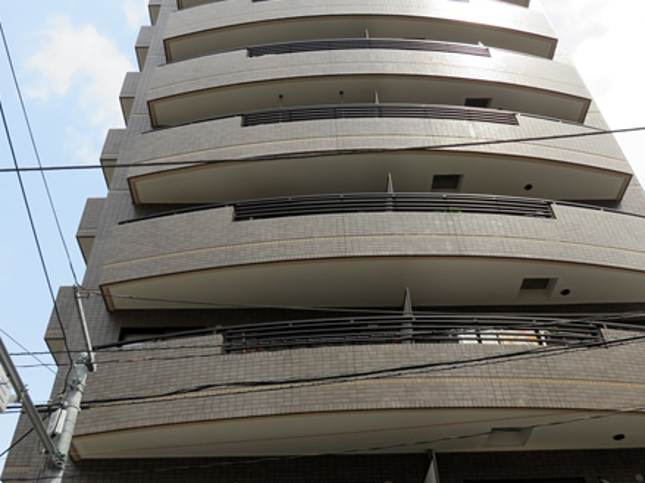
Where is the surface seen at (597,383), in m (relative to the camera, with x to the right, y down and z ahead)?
(4.38, 2.27, 9.51)

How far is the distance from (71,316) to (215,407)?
6084mm

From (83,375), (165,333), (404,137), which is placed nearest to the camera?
(83,375)

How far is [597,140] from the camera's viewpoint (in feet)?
49.5

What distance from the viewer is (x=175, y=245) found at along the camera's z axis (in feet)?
39.3

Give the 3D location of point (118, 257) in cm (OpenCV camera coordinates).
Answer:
(-419, 33, 1213)

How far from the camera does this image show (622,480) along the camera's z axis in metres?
9.78

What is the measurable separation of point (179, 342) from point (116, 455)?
2077 mm

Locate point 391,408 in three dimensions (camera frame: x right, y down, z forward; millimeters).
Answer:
(1041, 2531, 8974)

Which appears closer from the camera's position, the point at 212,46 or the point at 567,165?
the point at 567,165

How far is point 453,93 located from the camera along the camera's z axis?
16.5 meters

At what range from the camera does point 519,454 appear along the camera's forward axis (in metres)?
10.0

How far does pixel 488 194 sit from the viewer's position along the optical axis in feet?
46.6

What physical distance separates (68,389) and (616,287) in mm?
10360

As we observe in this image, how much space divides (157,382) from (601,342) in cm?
737

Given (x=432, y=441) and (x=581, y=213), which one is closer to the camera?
(x=432, y=441)

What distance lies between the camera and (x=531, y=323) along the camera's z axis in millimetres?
10675

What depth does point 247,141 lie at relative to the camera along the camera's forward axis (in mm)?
13996

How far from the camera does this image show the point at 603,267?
11.7 meters

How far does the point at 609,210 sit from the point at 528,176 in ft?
6.59

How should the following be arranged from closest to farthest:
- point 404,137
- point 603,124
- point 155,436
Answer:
1. point 155,436
2. point 404,137
3. point 603,124

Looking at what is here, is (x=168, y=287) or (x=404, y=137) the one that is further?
(x=404, y=137)

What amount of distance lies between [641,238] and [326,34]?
1134 cm
